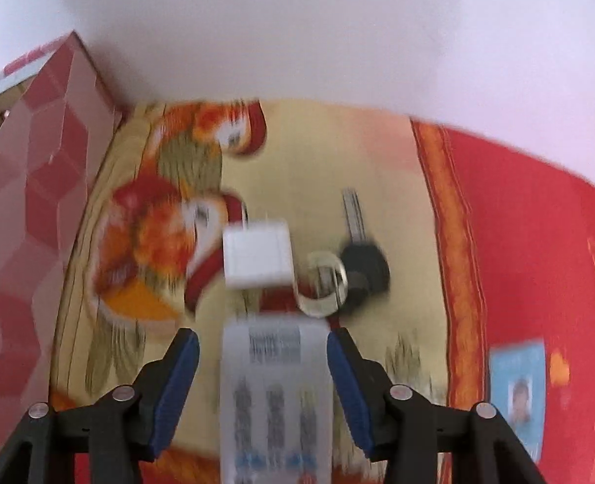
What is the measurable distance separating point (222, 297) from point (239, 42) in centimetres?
17.1

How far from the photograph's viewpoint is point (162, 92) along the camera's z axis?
0.701 feet

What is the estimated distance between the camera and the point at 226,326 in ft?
0.470

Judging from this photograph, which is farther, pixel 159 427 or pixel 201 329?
pixel 201 329

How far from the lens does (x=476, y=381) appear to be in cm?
13.9

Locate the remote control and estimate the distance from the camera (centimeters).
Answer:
(274, 443), 11.8 centimeters

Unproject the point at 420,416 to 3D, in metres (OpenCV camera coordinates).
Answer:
(0.035, 0.047, 0.068)

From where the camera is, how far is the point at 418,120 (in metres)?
0.216

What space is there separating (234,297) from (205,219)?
0.171 feet

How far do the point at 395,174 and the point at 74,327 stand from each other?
230mm

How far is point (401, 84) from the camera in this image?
19.5cm

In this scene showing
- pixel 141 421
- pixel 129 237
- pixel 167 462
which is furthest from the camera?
pixel 129 237

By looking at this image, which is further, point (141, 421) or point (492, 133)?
point (492, 133)

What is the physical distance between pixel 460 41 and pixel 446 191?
10.8 centimetres

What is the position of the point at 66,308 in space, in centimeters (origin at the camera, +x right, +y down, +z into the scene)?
(-14.7, 4.1, 14.9)

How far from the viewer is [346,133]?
0.206 metres

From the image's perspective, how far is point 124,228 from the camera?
0.173 meters

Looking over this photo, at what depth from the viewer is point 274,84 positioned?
20.9 cm
